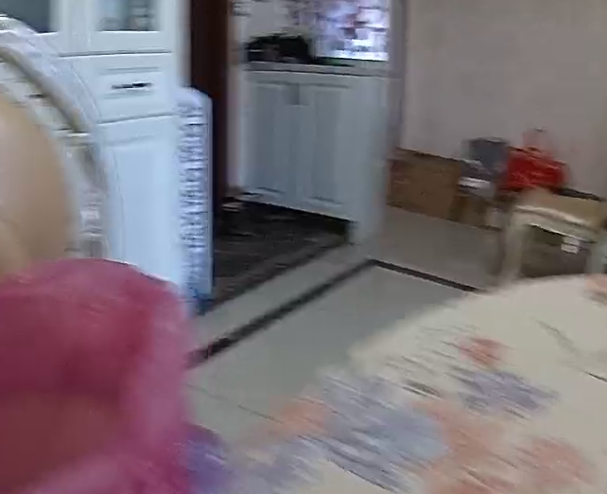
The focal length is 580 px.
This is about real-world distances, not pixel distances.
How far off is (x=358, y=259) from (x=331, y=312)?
73.2cm

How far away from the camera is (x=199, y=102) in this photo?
7.321 ft

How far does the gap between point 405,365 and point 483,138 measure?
3884 millimetres

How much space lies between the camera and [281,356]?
6.532 feet

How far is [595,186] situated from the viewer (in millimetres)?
3601

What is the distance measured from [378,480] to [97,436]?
0.669 ft

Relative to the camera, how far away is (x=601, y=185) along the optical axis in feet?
11.70

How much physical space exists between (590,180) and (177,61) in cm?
291.1

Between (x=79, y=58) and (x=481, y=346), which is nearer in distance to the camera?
(x=481, y=346)

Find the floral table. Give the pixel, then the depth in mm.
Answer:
[555,441], 325 mm

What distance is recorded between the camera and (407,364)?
403 millimetres

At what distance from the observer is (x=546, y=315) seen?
1.696 feet

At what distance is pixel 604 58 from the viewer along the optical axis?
3.37 metres

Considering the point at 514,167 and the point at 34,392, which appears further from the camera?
the point at 514,167

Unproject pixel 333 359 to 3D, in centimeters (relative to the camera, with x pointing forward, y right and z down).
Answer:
(199.9, 10.5, 38.5)

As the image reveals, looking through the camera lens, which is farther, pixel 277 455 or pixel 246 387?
pixel 246 387

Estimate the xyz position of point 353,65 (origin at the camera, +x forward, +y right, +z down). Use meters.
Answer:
(3.192, 0.294, -1.031)

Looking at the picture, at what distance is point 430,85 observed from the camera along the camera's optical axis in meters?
4.12
